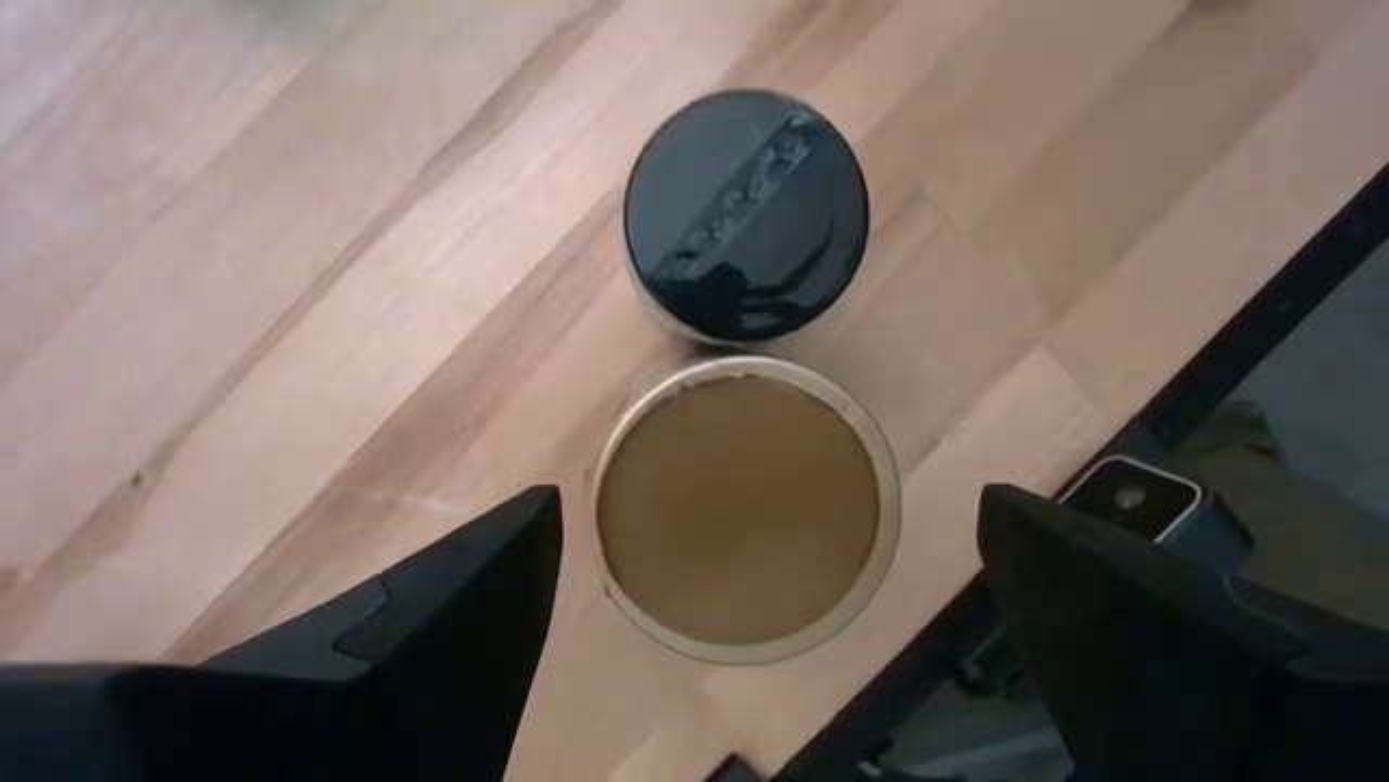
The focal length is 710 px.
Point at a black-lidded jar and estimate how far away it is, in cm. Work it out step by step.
Pixel: (745, 213)
Edges: (746, 90), (746, 342)
Size in the image = 342 - 90 = 252 px
Real size: about 4.4 cm
Distance = focal length * real size / size in the image = 710 * 4.4 / 252 = 12.4 cm
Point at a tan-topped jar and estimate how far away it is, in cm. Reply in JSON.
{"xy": [747, 507], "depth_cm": 13.4}
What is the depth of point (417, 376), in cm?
23.1
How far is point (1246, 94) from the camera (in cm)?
24.2
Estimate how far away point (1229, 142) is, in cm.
24.3
